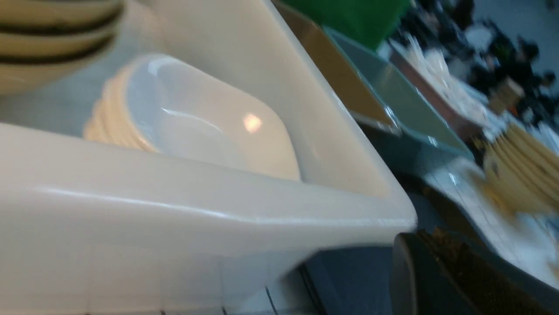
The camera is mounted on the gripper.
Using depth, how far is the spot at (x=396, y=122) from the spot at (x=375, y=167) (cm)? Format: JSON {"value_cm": 36.2}
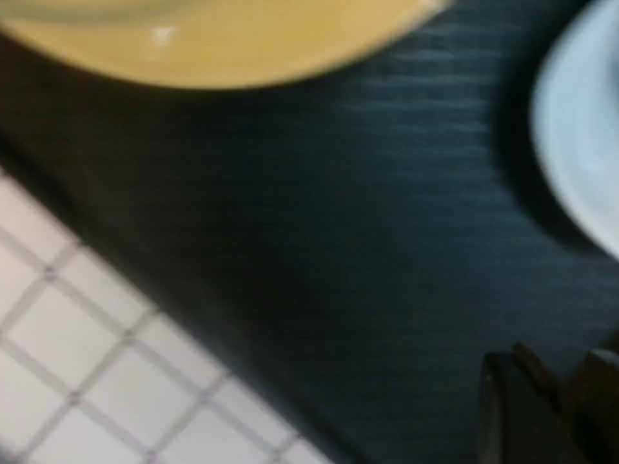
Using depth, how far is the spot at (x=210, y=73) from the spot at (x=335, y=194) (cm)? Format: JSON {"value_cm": 10.4}
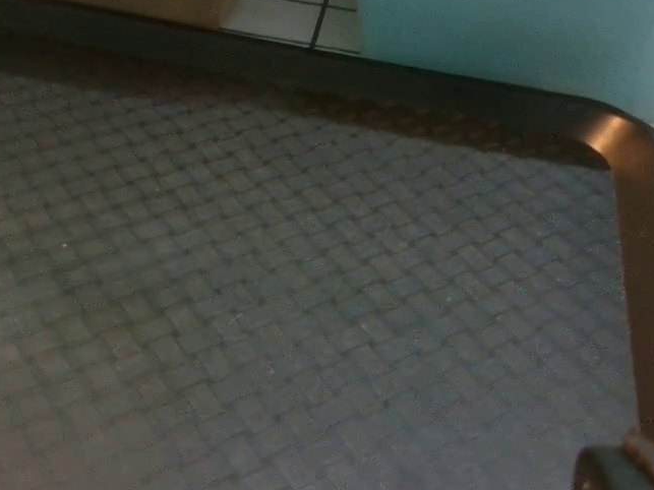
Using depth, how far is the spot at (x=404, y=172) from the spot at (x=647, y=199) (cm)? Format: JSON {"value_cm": 9.2}
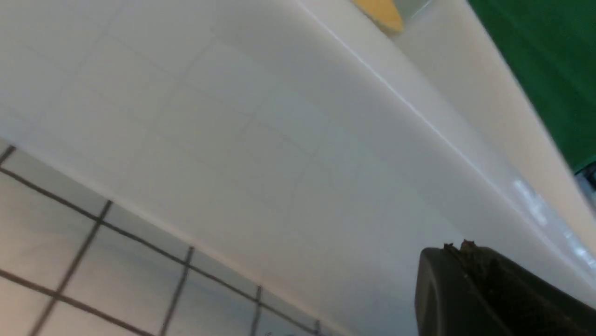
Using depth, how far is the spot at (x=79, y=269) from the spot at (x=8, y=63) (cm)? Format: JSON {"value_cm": 9.1}
